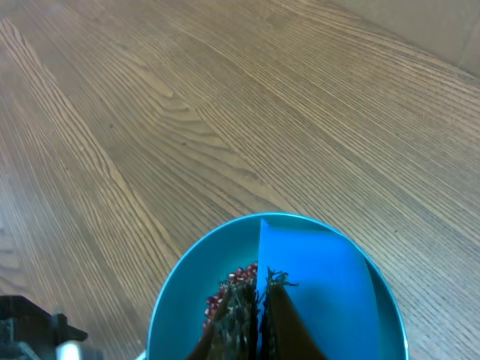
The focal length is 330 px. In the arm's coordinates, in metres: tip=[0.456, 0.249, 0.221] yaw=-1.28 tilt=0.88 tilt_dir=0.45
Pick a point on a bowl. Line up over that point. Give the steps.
Bowl: at (224, 250)
Going straight down, the gripper lands at: (312, 319)
Offset right in the picture: about -0.062 m
Offset up in the picture: about 0.050 m
Picture right, in the arm's axes = (cos(yaw), sin(yaw)) = (cos(-1.28), sin(-1.28)) = (0.287, -0.958)
Picture up, in the arm's axes = (-sin(yaw), cos(yaw)) = (0.958, 0.287)
Move = offset right * picture right + offset up * picture up = -0.062 * (0.287, -0.958) + 0.050 * (0.958, 0.287) = (0.030, 0.074) m
Goal = tip + move = (0.456, 0.249) + (0.030, 0.074) = (0.486, 0.323) m
Distance to move = sqrt(0.030^2 + 0.074^2) = 0.080 m
Lined up already (within 0.02 m)? 0.080 >= 0.02, so no
